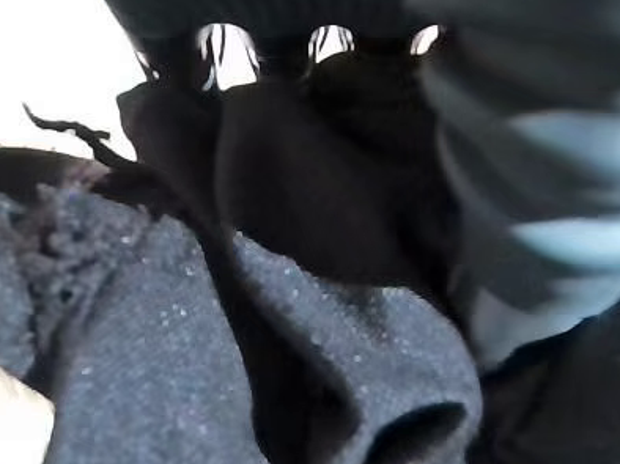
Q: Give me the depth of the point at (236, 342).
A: About 7.6cm.
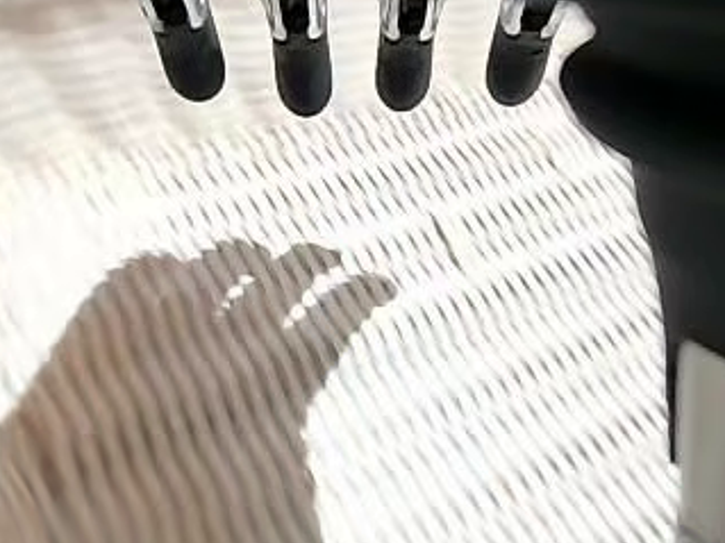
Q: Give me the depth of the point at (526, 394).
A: About 23.7cm.
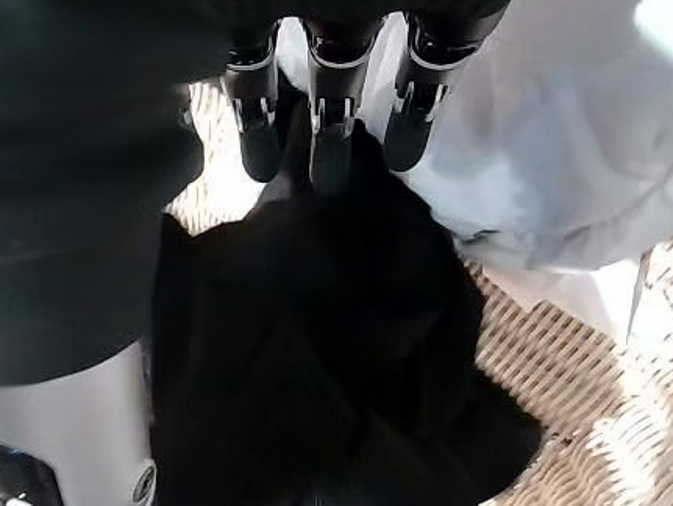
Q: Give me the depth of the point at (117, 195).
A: About 5.8cm.
